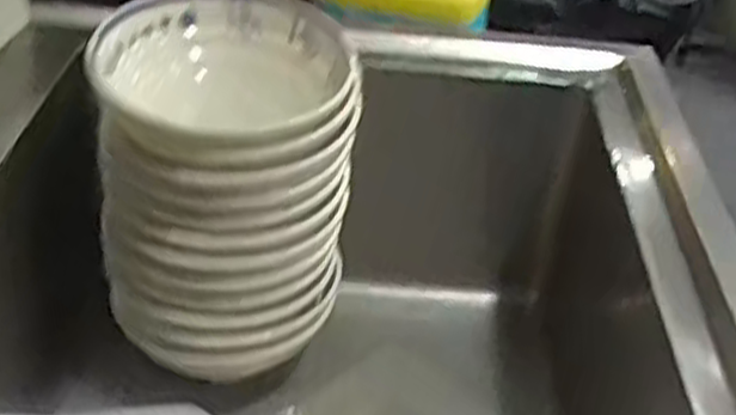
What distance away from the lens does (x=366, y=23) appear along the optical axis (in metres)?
1.013

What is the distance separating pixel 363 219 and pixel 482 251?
0.521ft

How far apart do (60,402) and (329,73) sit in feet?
1.330

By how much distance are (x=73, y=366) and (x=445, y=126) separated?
1.484ft

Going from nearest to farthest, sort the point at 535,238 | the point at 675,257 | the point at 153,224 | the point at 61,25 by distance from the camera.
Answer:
1. the point at 675,257
2. the point at 153,224
3. the point at 61,25
4. the point at 535,238

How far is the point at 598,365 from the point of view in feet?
3.304

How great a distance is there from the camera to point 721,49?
105.93 inches

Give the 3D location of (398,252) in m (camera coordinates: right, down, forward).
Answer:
(0.039, 0.057, 1.204)

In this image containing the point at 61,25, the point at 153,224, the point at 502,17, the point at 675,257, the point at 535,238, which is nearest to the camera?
the point at 675,257

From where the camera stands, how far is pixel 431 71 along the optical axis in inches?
40.95

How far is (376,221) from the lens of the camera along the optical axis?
119.9cm

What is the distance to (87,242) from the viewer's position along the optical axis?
35.51 inches

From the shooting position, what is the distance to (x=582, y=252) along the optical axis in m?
0.953

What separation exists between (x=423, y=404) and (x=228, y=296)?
219 millimetres

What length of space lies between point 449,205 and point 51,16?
475 millimetres

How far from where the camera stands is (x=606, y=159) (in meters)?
0.899

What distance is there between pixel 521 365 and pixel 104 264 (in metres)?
0.471

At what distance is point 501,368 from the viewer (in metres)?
1.085

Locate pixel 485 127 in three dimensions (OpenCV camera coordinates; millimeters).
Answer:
(126, -86, 1018)

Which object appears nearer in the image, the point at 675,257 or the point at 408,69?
the point at 675,257

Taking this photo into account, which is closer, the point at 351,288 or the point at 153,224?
the point at 153,224

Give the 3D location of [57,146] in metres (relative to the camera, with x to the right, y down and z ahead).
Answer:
(-0.274, -0.054, 0.864)

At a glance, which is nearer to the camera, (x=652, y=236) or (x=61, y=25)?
(x=652, y=236)
